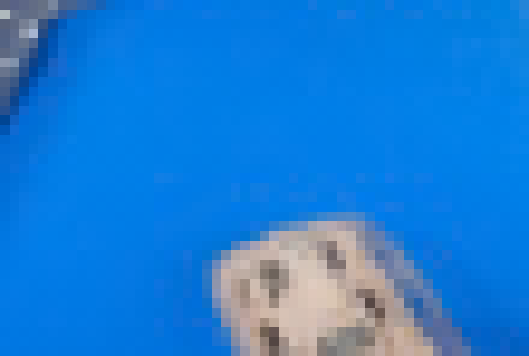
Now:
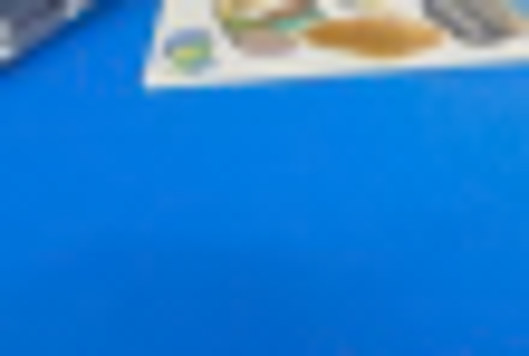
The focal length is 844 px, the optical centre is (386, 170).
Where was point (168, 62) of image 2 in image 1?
out of view
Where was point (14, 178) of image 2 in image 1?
[215, 24]
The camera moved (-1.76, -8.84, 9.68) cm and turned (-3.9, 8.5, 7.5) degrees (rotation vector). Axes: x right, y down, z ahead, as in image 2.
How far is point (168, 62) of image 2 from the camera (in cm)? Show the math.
In image 1: out of view, so can't triangulate
Estimated depth ≈ 34.0 cm
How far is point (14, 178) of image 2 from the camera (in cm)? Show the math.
In image 1: (215, 24)
Lens distortion: too large to triangulate
Estimated depth ≈ 29.5 cm
